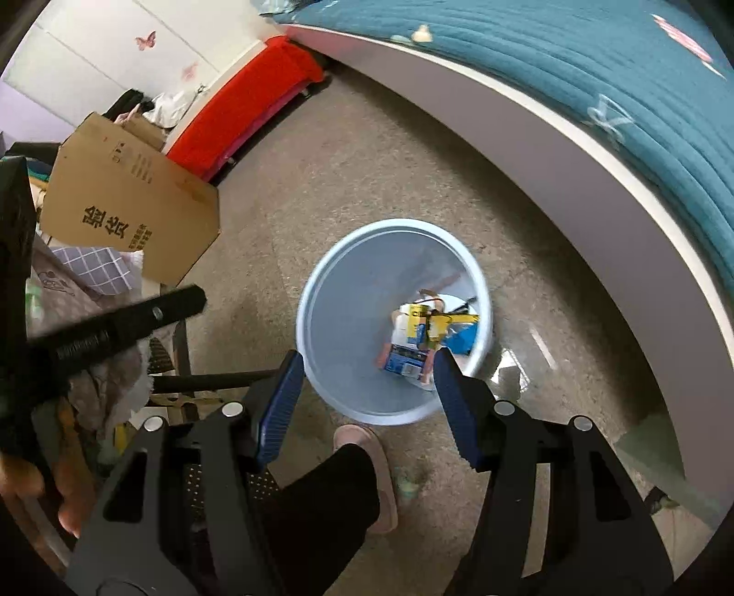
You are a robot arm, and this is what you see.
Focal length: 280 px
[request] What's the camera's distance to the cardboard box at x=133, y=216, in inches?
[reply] 31.6 in.
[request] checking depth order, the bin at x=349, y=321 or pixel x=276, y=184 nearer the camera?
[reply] The bin at x=349, y=321.
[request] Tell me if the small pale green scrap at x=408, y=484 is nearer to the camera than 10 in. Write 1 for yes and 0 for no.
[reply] 0
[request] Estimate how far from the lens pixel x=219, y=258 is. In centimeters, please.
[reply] 102.0 cm.
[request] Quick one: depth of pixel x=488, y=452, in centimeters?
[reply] 6.3 cm.
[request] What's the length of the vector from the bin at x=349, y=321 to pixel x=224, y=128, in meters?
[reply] 1.142 m.
